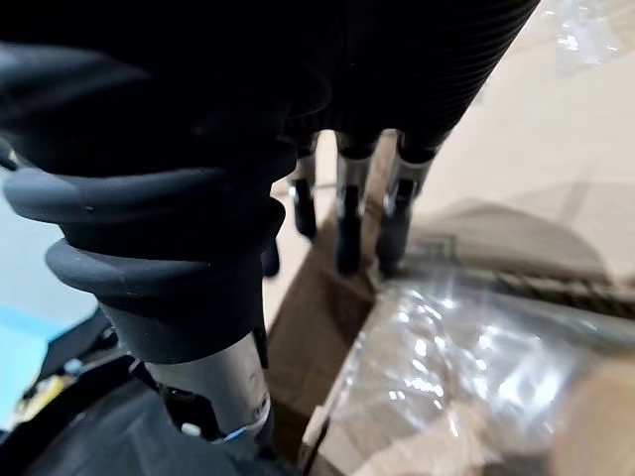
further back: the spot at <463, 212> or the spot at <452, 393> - the spot at <463, 212>
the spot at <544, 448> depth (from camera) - 64 mm
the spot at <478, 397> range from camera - 76 mm
